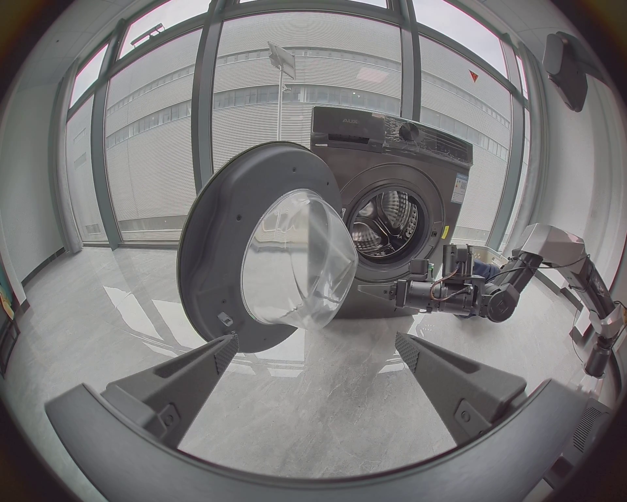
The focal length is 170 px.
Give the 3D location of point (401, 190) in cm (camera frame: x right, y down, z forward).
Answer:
(28.8, -19.5, 49.8)

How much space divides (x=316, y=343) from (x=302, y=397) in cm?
22.9

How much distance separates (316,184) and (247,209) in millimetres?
172

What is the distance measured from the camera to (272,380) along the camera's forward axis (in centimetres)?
50.5

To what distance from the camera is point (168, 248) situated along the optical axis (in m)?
1.316

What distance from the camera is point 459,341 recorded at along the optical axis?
1.992 feet

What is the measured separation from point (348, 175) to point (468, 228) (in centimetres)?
180.7

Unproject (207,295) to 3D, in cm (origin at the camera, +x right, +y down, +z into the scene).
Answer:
(-15.1, 6.4, 21.5)

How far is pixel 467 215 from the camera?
134.1cm

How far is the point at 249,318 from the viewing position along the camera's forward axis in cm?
28.0

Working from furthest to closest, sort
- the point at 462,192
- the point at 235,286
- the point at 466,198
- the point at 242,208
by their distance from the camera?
1. the point at 466,198
2. the point at 462,192
3. the point at 235,286
4. the point at 242,208

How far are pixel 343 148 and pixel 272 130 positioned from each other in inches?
33.90

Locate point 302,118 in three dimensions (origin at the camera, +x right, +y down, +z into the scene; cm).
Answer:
(-7.0, -89.7, 97.3)

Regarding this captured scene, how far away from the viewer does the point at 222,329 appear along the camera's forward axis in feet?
0.796

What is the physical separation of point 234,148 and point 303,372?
1401 mm

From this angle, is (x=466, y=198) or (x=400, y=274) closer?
(x=400, y=274)

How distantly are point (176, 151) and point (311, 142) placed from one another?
4.279ft

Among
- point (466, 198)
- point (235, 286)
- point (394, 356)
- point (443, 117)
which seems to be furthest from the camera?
point (466, 198)

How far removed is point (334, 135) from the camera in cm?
42.4

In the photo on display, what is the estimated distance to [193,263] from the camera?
19.7 cm

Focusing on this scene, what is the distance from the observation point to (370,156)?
17.74 inches

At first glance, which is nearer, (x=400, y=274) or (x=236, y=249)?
(x=236, y=249)

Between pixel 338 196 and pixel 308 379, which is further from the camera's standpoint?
pixel 308 379
